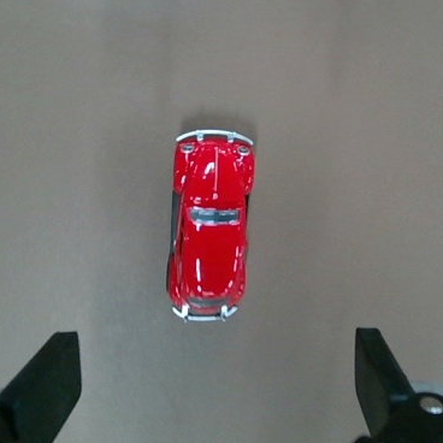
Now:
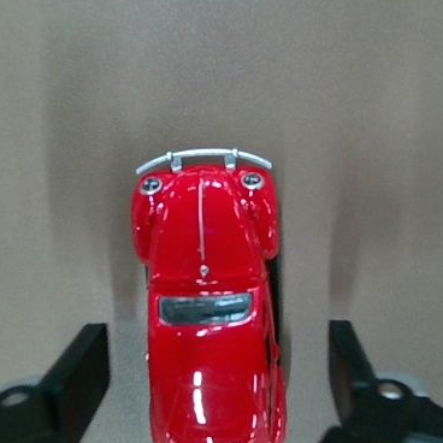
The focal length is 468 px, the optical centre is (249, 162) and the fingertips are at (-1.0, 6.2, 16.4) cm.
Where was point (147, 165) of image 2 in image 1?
[183, 136]
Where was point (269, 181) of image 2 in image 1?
[251, 151]
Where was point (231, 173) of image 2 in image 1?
[231, 145]
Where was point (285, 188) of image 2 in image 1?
[257, 150]
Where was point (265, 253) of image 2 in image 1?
[246, 190]
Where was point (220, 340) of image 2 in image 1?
[220, 233]
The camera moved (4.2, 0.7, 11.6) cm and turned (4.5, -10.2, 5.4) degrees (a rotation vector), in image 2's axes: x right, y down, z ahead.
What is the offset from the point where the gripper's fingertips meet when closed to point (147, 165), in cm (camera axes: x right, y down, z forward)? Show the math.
Match in image 1: (183, 136)
Lens distortion: small
Corrected for the turn = (183, 136) rotated by (-4.5, 10.2, -5.4) degrees = (266, 175)
Disparity in x = 266 - 147 = 119 px
Pixels from centre = 266 - 249 = 17 px
Depth = (focal length * move right - pixels from centre * move ahead) / disparity = (468 * 4.2 - 17 * 11.6) / 119 = (1965.6 - 197.2) / 119 = 1768.4 / 119 = 14.9 cm
Right of the camera = (x - centre x) * depth / focal length = (147 - 249) * 14.9 / 468 = -3.2 cm
Down from the camera = (y - centre y) * depth / focal length = (165 - 162) * 14.9 / 468 = 0.1 cm
Offset = (right, down, depth) - fingertips = (-3.2, 0.1, 14.9) - (-1.0, 6.2, 16.4) = (-2.2, -6.1, -1.5) cm
Between the fingers? no
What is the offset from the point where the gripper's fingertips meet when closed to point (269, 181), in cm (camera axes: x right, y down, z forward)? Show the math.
Match in image 1: (251, 151)
Lens distortion: small
Corrected for the turn = (251, 151) rotated by (-4.5, 10.2, -5.4) degrees = (336, 184)
Disparity in x = 336 - 269 = 67 px
Pixels from centre = 336 - 249 = 87 px
Depth = (focal length * move right - pixels from centre * move ahead) / disparity = (468 * 4.2 - 87 * 11.6) / 67 = (1965.6 - 1009.2) / 67 = 956.4 / 67 = 14.3 cm
Right of the camera = (x - centre x) * depth / focal length = (269 - 249) * 14.3 / 468 = 0.6 cm
Down from the camera = (y - centre y) * depth / focal length = (181 - 162) * 14.3 / 468 = 0.6 cm
Offset = (right, down, depth) - fingertips = (0.6, 0.6, 14.3) - (-1.0, 6.2, 16.4) = (1.6, -5.6, -2.1) cm
Between the fingers? no
